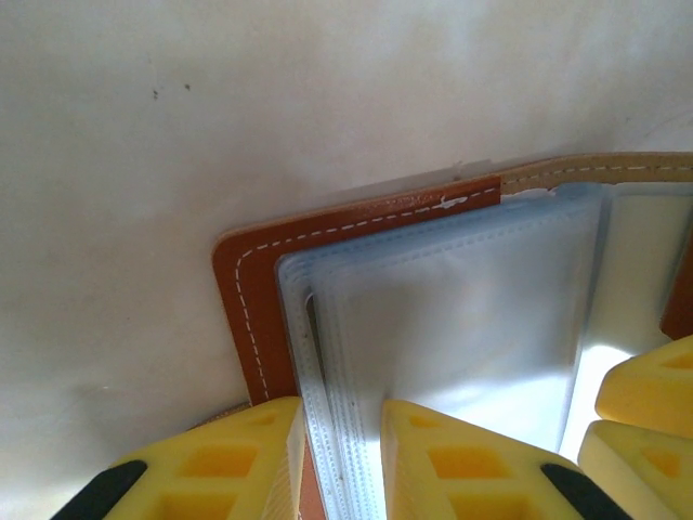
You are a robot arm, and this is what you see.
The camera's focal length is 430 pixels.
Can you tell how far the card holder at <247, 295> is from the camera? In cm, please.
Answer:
~7.8 cm
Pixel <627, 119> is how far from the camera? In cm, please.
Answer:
~9.2 cm
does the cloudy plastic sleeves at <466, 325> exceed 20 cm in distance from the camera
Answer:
no
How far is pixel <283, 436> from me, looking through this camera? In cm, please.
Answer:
~7.2 cm
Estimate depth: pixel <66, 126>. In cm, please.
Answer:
~6.1 cm
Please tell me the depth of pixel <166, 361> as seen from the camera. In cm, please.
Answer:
~8.4 cm
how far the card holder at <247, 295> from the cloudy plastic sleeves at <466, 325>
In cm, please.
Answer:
~4.5 cm
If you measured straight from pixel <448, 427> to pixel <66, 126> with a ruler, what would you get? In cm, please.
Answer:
~7.8 cm
